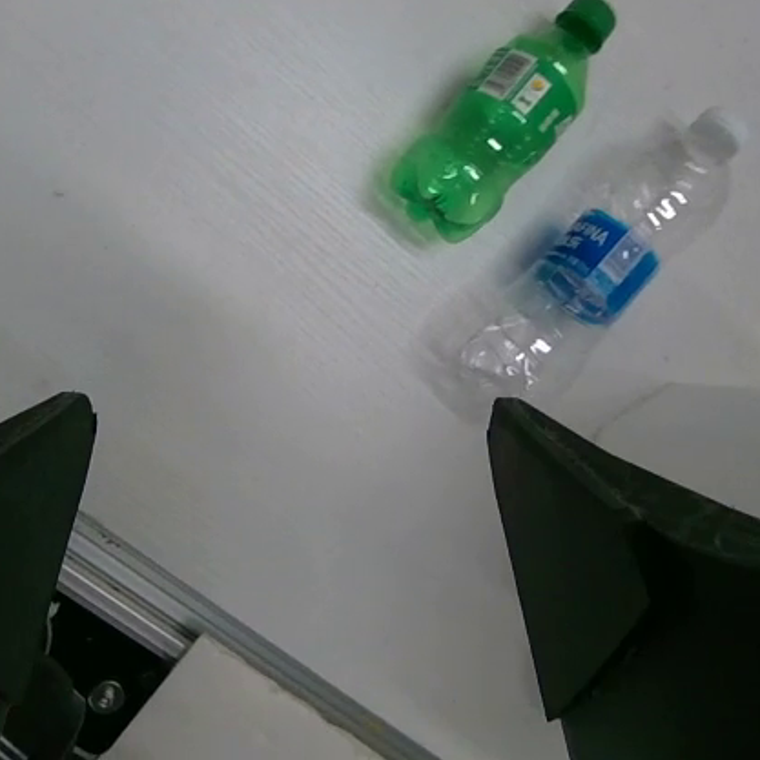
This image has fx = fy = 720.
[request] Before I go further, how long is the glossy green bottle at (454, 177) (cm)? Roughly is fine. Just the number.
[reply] 17
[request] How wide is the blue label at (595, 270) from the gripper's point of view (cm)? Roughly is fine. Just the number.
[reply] 5
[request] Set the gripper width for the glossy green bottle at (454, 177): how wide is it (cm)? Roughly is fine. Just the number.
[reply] 6
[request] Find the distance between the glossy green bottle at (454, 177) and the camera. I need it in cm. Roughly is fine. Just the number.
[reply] 39
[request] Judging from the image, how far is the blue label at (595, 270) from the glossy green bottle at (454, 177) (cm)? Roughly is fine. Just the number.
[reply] 10
